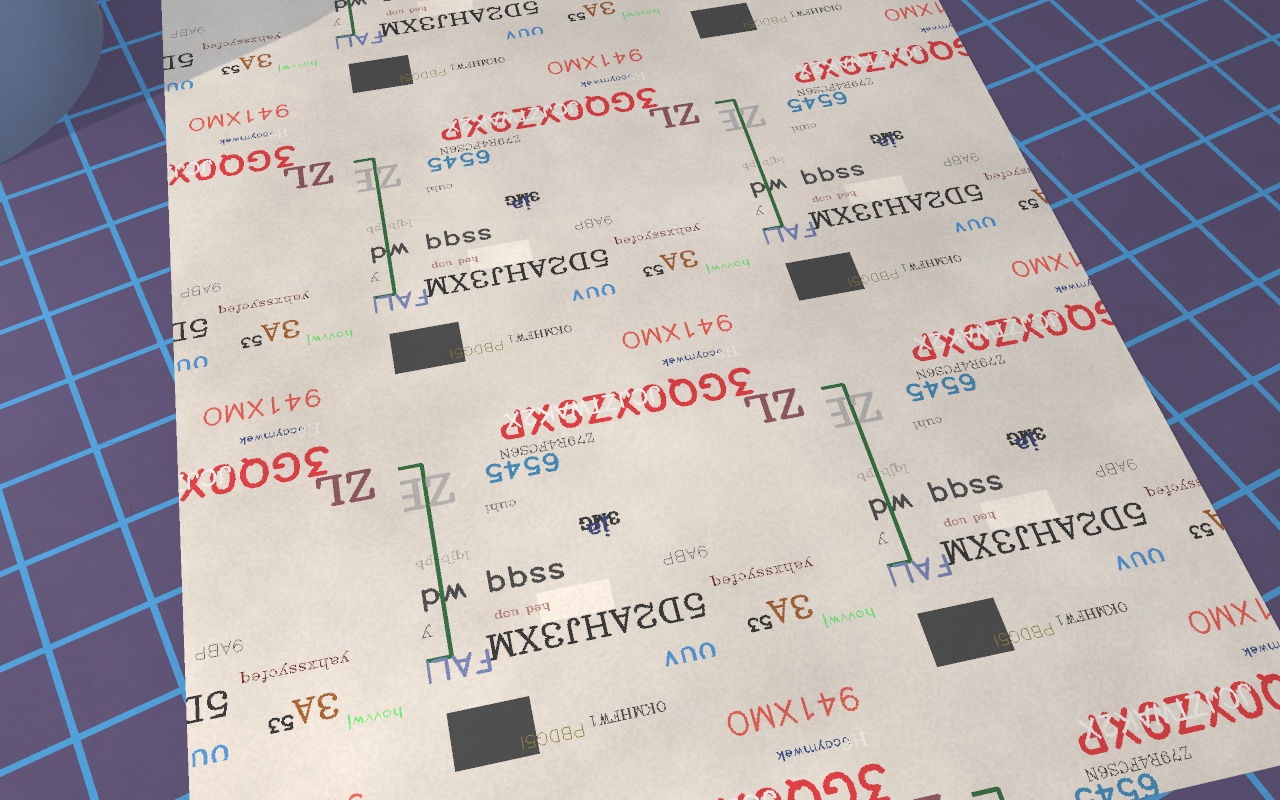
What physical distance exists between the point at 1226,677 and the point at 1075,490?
0.047 metres

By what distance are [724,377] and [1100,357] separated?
8.5 centimetres

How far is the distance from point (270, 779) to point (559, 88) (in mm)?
192

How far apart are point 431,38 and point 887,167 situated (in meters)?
0.128

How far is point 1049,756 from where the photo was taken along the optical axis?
0.840ft

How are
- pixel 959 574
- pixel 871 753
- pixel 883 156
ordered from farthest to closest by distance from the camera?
pixel 883 156
pixel 959 574
pixel 871 753

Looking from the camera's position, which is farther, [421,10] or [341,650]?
[421,10]

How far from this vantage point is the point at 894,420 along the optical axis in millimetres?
300

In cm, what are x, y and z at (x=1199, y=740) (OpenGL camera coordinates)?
(10.4, -6.4, -25.8)

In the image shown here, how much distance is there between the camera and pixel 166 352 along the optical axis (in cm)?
31.3

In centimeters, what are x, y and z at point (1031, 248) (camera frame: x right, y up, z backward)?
(9.3, 3.6, -32.8)

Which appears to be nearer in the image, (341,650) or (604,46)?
(341,650)

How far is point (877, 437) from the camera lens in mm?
297

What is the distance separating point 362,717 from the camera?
0.262 m

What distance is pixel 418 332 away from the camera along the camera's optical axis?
0.315 meters

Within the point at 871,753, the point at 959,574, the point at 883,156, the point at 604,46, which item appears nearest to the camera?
the point at 871,753

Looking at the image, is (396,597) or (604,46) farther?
(604,46)

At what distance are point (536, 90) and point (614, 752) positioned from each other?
7.15 inches

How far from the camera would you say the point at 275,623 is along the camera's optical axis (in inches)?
10.76

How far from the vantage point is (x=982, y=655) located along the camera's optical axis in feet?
0.879

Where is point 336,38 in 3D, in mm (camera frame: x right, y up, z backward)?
(-82, 98, -374)

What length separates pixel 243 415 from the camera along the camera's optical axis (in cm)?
30.2

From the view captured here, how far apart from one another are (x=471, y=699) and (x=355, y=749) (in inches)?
0.91
